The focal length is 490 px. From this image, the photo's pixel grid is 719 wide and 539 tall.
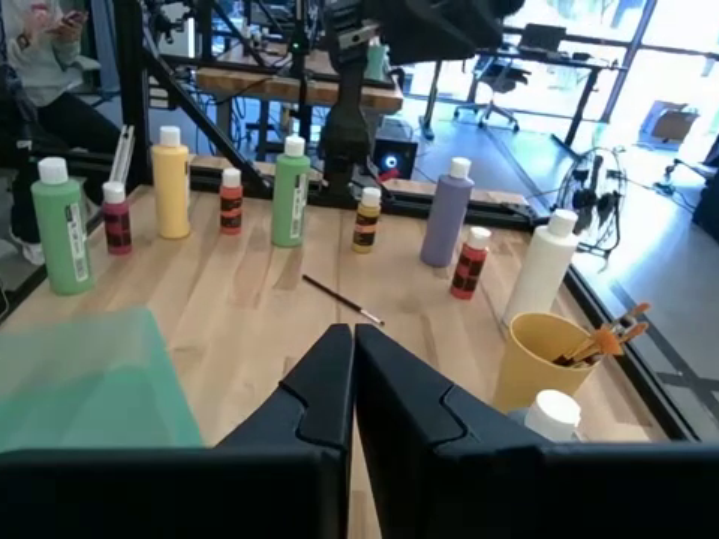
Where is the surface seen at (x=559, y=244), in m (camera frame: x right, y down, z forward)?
(0.226, -0.028, 0.577)

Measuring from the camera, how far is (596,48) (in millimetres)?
4113

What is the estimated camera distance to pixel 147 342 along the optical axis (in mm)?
467

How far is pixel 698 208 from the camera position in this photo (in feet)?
11.128

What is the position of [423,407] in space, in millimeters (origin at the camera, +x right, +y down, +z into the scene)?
(9, 19, 69)

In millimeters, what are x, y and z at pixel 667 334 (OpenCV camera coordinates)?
(1330, 283, 2235)

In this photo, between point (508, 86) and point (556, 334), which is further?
point (508, 86)

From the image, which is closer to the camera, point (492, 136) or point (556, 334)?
point (556, 334)

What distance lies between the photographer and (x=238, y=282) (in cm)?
64.3

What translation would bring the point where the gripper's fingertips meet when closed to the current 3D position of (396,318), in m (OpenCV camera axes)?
(0.045, 0.044, 0.524)

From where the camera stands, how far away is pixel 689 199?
370.5 cm

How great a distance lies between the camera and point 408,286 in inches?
27.65

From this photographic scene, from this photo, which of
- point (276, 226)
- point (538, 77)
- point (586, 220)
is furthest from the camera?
point (538, 77)

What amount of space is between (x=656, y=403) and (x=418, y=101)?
13.532 ft

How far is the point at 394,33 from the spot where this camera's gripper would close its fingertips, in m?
0.361

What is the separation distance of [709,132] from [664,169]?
543 mm

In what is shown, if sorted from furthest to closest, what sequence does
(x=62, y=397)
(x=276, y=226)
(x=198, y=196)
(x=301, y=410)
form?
(x=198, y=196), (x=276, y=226), (x=62, y=397), (x=301, y=410)

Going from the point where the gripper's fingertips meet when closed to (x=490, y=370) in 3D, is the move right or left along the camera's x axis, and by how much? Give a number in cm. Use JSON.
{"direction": "right", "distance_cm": 14.8}

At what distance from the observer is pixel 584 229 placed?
263.6 centimetres

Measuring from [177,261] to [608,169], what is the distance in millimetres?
2673

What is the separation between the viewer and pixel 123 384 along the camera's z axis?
18.15 inches

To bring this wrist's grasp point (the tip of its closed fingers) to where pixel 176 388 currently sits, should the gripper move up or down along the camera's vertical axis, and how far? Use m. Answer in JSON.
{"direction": "down", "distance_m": 0.086}

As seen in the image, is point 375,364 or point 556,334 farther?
point 556,334

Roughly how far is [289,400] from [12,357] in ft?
1.558

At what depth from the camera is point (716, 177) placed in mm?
3257

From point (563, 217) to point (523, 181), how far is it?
3.079 metres

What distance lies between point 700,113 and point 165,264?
532.0cm
